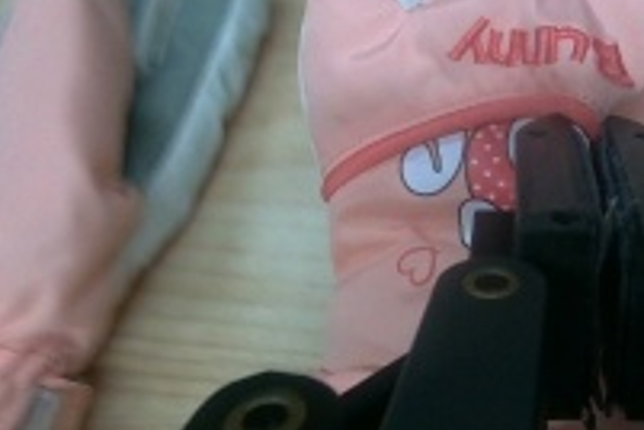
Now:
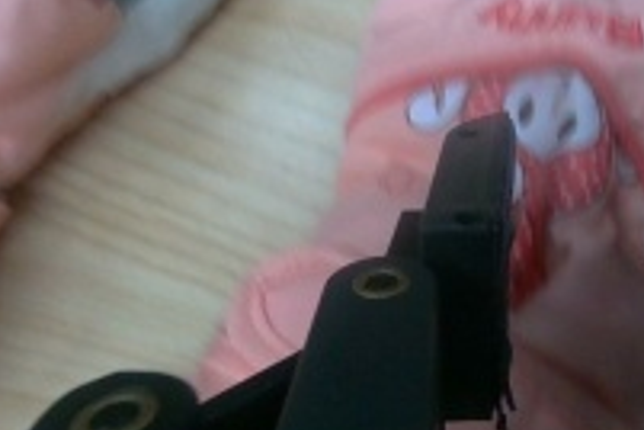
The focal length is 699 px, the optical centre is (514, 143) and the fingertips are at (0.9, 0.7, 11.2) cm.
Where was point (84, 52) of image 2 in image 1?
[125, 237]
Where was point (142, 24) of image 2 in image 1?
[160, 198]
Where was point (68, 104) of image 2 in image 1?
[120, 284]
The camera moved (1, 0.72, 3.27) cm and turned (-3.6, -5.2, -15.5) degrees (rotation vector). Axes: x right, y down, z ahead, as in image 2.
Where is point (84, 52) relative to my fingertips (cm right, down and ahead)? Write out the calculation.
In image 1: (125, 237)
Lens distortion: small
Corrected for the turn = (125, 237) rotated by (3.6, 5.2, 15.5) degrees = (200, 96)
Shift in x = 200 - 84 = 116 px
Pixels from centre = 200 - 514 = -314 px
Depth = (focal length * move right - pixels from centre * move ahead) / shift = (699 * 1 - (-314) * 3.27) / 116 = (699 - (-1026.78)) / 116 = 1725.78 / 116 = 14.9 cm
Right of the camera = (x - centre x) * depth / focal length = (84 - 514) * 14.9 / 699 = -9.2 cm
Down from the camera = (y - centre y) * depth / focal length = (52 - 143) * 14.9 / 699 = -1.9 cm
From the fingertips = (right, down, depth) - fingertips = (-9.2, -1.9, 14.9) - (0.9, 0.7, 11.2) = (-10.1, -2.6, 3.7) cm
Between the fingers? no
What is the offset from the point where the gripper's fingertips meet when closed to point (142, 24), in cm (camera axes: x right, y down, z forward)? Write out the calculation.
In image 1: (160, 198)
Lens distortion: small
Corrected for the turn = (160, 198) rotated by (3.6, 5.2, 15.5) degrees = (239, 69)
Shift in x = 239 - 142 = 97 px
Pixels from centre = 239 - 514 = -275 px
Depth = (focal length * move right - pixels from centre * move ahead) / shift = (699 * 1 - (-275) * 3.27) / 97 = (699 - (-899.25)) / 97 = 1598.25 / 97 = 16.5 cm
Right of the camera = (x - centre x) * depth / focal length = (142 - 514) * 16.5 / 699 = -8.8 cm
Down from the camera = (y - centre y) * depth / focal length = (24 - 143) * 16.5 / 699 = -2.8 cm
From the fingertips = (right, down, depth) - fingertips = (-8.8, -2.8, 16.5) - (0.9, 0.7, 11.2) = (-9.7, -3.5, 5.3) cm
Between the fingers? no
